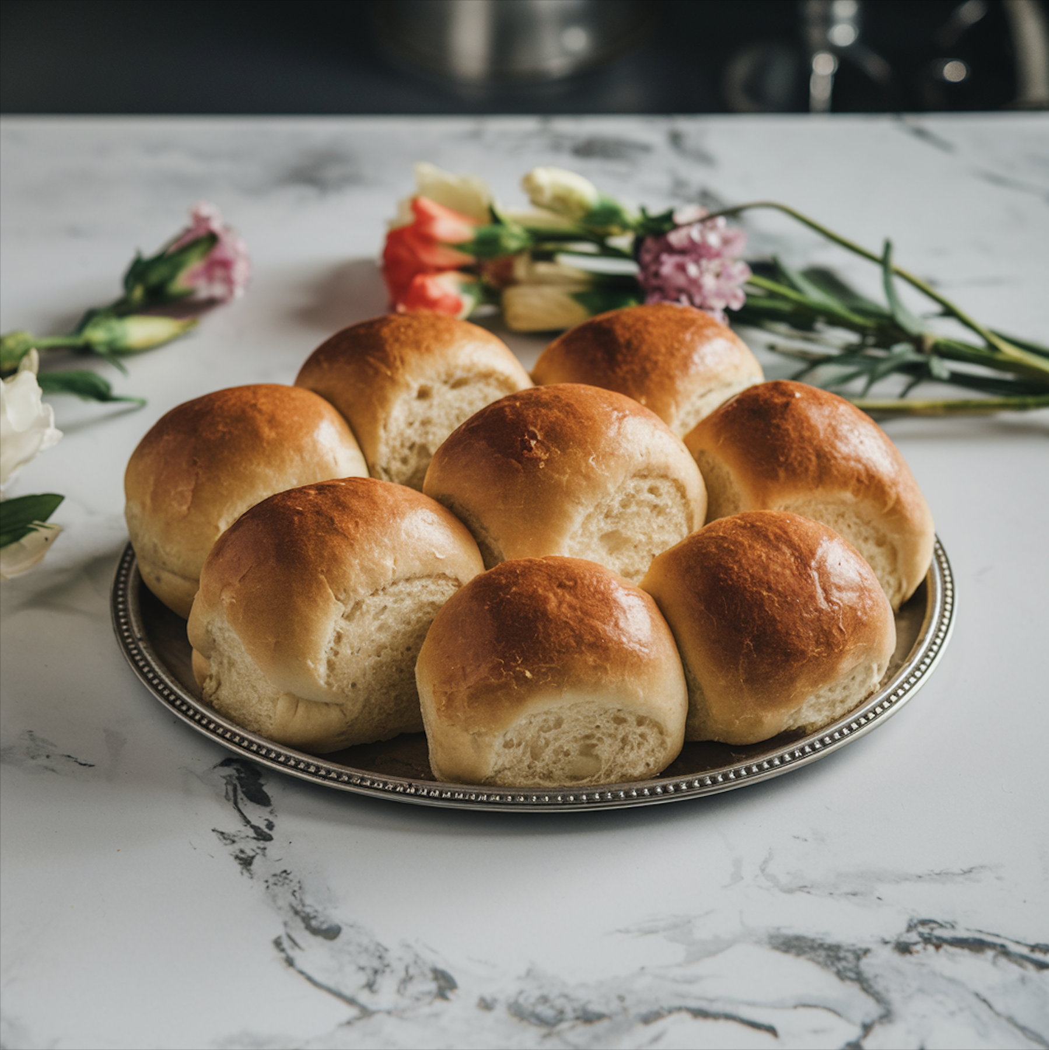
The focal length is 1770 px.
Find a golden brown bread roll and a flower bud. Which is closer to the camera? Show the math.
Golden brown bread roll: at (327, 610), depth ≈ 55.9 cm
Flower bud: at (190, 266), depth ≈ 84.6 cm
Compare the depths: 55.9 < 84.6
Closer: golden brown bread roll
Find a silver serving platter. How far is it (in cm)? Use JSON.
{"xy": [408, 754], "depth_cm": 58.4}
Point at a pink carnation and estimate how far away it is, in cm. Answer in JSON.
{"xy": [695, 263], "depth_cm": 81.0}
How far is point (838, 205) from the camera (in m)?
0.98
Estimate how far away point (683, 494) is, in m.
0.61
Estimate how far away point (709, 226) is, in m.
0.82
